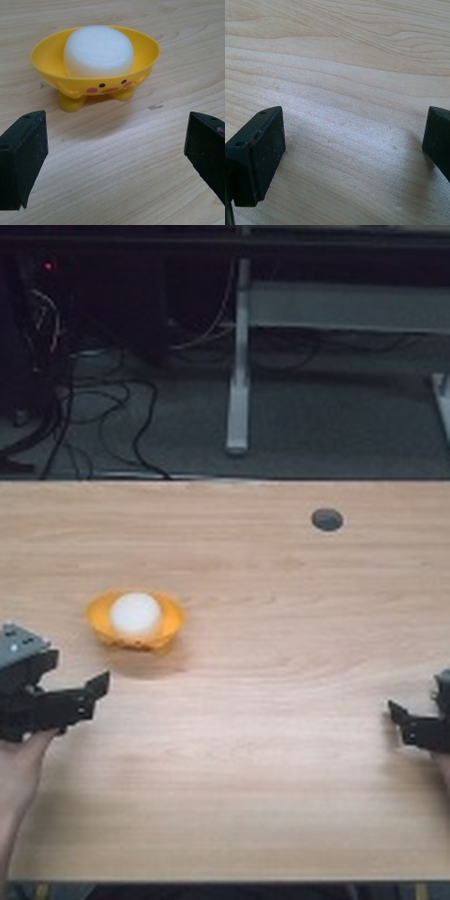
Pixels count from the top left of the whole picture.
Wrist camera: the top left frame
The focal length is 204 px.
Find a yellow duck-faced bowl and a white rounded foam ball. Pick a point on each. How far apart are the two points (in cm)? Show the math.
Yellow duck-faced bowl: pixel (82, 85), depth ≈ 17.3 cm
White rounded foam ball: pixel (98, 51), depth ≈ 17.9 cm
Difference across the image ≈ 3.4 cm
Depth difference = 17.9 − 17.3 = 0.6 cm
Total distance = √(difference across the image² + depth difference²) = √(3.4² + 0.6²) = 3.5 cm
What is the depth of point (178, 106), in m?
0.24
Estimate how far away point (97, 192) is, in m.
0.17
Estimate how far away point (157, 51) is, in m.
0.20
